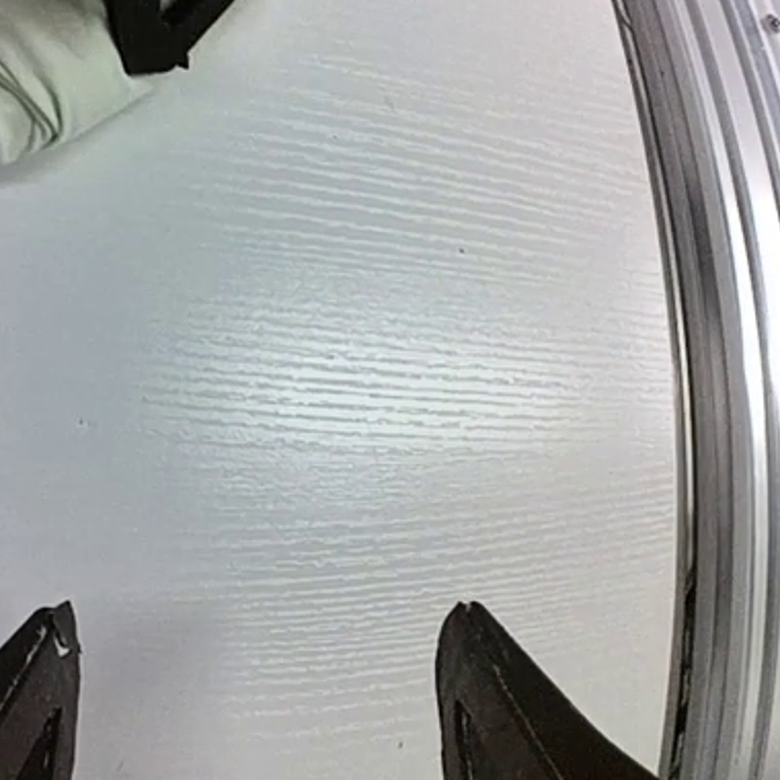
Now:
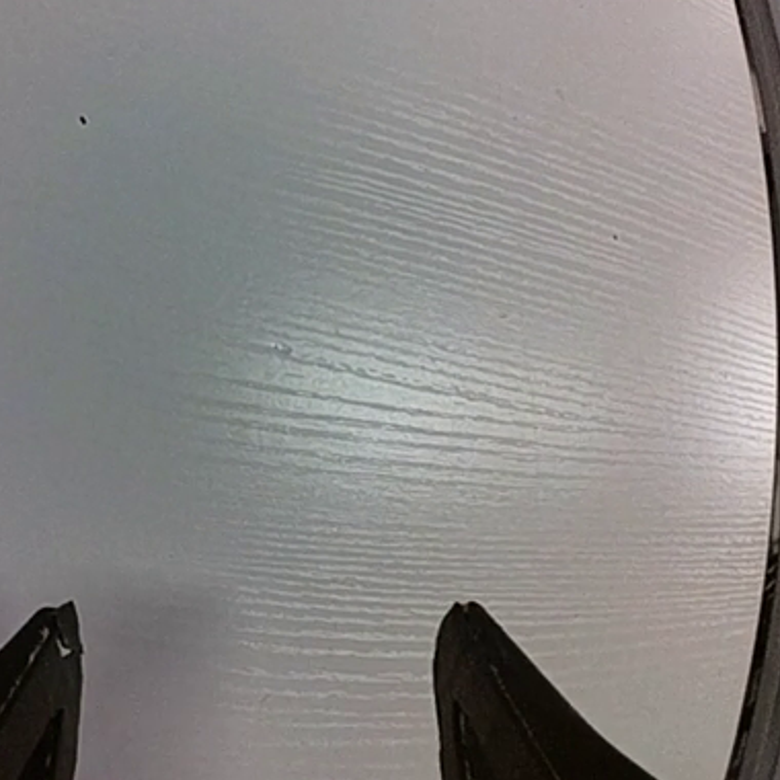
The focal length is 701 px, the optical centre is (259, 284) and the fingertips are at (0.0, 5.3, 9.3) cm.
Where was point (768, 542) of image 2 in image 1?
[683, 514]
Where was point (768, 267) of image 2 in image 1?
[653, 244]
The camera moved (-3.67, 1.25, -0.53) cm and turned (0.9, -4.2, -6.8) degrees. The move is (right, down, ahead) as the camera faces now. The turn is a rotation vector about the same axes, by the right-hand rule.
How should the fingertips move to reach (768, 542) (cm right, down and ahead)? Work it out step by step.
In image 1: (683, 514)
Lens distortion: too large to triangulate
Depth ≈ 19.6 cm
Right of the camera ≈ 18.5 cm
Down from the camera ≈ 9.4 cm
Offset = (right, down, depth) − fingertips = (18.5, 9.4, 19.6) − (0.0, 5.3, 9.3) = (18.5, 4.1, 10.3) cm
If I closed now, would that point be between the fingertips? no
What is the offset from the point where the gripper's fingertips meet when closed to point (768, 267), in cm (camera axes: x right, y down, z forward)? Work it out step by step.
In image 1: (653, 244)
Lens distortion: too large to triangulate
Depth ≈ 22.2 cm
Right of the camera ≈ 19.7 cm
Down from the camera ≈ -0.6 cm
Offset = (right, down, depth) − fingertips = (19.7, -0.6, 22.2) − (0.0, 5.3, 9.3) = (19.7, -5.9, 12.9) cm
If I closed now, would that point be between the fingertips? no
